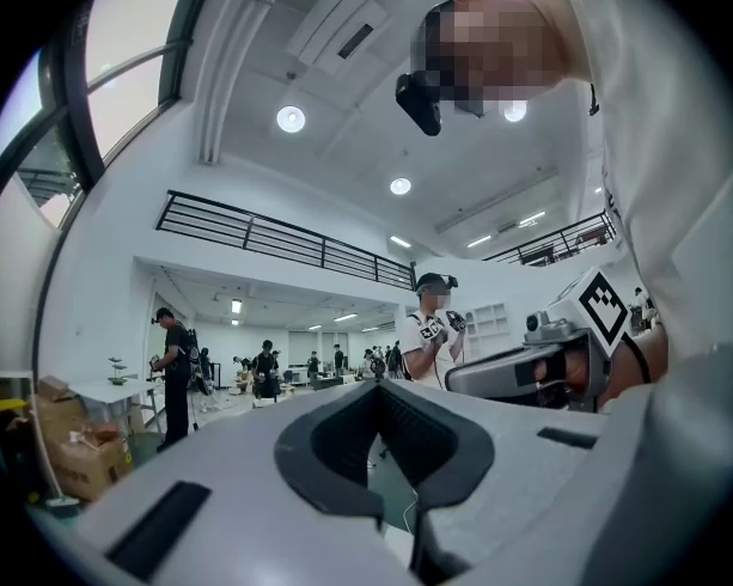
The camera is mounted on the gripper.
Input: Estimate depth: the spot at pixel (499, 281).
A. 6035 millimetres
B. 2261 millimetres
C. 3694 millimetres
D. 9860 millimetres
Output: C
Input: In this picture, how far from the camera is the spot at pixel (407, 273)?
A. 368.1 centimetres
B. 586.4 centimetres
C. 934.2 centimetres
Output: B
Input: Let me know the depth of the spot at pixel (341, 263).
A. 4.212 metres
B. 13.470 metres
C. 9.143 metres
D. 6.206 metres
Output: A
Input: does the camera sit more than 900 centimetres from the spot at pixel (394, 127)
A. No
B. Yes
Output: A
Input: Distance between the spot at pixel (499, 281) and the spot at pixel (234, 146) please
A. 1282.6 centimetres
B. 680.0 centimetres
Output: B
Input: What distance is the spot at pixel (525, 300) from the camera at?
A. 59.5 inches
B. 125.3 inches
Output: B
